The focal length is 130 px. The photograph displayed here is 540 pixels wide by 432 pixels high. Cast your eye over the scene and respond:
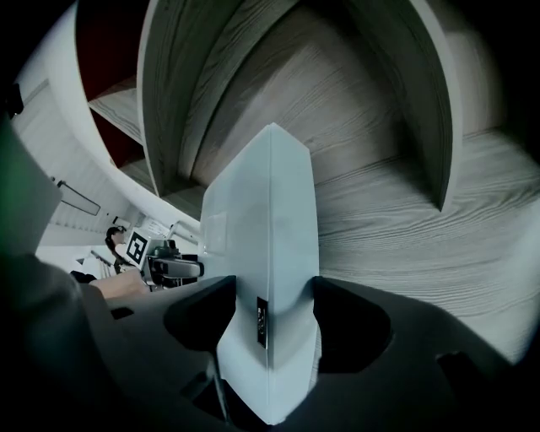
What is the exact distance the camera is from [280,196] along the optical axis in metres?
0.09

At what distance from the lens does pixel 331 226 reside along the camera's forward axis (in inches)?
8.59

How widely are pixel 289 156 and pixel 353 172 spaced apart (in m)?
0.21

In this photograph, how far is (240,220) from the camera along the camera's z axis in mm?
108

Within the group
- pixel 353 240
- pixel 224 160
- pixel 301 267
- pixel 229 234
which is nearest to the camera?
pixel 301 267

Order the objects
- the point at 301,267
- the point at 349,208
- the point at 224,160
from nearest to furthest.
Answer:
1. the point at 301,267
2. the point at 349,208
3. the point at 224,160

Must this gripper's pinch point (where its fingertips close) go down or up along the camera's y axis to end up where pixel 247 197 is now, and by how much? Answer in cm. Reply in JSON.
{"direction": "up", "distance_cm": 6.8}

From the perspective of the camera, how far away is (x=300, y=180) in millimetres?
104

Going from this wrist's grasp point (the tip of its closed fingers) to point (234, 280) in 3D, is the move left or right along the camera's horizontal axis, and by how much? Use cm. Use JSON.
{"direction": "left", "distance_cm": 2.2}

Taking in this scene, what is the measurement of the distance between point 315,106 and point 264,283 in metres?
0.25

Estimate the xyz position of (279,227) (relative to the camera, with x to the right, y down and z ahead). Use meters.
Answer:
(0.006, 0.008, 0.085)

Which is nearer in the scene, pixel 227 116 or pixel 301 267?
pixel 301 267

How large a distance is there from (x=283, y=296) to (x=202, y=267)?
15.6cm

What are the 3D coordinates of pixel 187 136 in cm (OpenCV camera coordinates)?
(-20.7, -19.8, 25.9)

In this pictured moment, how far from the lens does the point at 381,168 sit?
0.18 m

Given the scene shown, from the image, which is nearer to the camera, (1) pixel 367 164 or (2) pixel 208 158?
(1) pixel 367 164

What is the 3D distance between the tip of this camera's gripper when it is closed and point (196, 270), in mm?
131

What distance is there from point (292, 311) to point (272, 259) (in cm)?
4.2

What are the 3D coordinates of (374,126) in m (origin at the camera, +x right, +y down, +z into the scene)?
(0.171, -0.146, 0.150)

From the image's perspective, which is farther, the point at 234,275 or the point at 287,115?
the point at 287,115

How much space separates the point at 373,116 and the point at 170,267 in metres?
0.40

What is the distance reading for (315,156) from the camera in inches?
9.59

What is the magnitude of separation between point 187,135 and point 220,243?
0.30m

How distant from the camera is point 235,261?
0.10 metres

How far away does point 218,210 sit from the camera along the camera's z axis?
14.1 centimetres

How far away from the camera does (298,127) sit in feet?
0.67

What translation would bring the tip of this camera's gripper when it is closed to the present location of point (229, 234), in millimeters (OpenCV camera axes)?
(-32, -35, 11)
